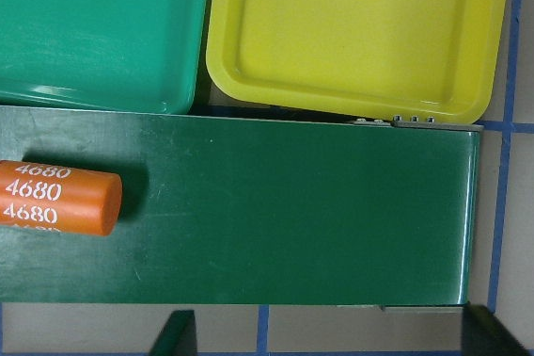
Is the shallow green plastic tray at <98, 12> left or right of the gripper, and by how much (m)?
0.186 to the left
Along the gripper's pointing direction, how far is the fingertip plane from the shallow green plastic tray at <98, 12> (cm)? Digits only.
24.6
